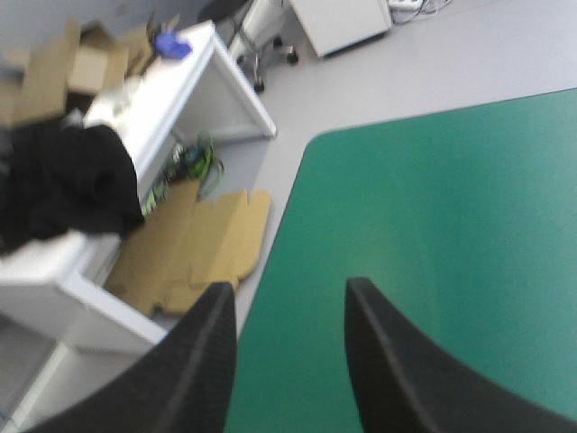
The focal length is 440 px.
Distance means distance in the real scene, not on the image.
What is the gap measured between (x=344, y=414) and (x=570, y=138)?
339 mm

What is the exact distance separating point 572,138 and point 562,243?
126 millimetres

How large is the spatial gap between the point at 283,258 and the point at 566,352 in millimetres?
275

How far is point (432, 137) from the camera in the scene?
52.9 centimetres

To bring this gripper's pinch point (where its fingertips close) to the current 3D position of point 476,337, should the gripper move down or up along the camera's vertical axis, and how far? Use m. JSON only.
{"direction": "down", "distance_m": 0.083}

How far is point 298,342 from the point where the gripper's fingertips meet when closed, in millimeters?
321

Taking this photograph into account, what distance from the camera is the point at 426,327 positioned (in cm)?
38.1

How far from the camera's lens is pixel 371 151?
22.03 inches

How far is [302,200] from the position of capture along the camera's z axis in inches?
21.85

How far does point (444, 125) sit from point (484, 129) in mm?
47

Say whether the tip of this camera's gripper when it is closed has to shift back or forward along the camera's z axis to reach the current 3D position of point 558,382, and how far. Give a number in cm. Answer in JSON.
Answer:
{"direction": "forward", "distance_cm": 19.7}

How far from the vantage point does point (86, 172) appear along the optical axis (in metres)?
0.57

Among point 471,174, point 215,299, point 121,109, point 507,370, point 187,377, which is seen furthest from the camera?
point 121,109

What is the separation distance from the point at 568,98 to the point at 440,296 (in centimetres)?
26.6

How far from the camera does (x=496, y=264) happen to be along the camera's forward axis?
39.2 cm

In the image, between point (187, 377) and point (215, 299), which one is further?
point (215, 299)

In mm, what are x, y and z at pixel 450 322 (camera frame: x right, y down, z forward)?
(138, 108, 376)

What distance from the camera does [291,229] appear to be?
0.53m

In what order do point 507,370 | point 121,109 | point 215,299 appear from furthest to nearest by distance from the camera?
point 121,109, point 507,370, point 215,299

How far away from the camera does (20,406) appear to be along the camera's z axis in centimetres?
82.6

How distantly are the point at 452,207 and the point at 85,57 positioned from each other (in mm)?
631

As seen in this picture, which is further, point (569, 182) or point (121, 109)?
point (121, 109)

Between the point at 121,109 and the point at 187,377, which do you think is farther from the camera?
the point at 121,109

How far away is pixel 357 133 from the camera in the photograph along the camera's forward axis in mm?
596

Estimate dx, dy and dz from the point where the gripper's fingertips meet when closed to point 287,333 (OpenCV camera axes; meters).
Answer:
(0.001, 0.104, 0.314)

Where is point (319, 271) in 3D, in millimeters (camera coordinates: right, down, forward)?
(37, 81, 470)

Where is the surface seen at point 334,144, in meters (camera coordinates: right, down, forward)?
(0.067, -0.067, 0.603)
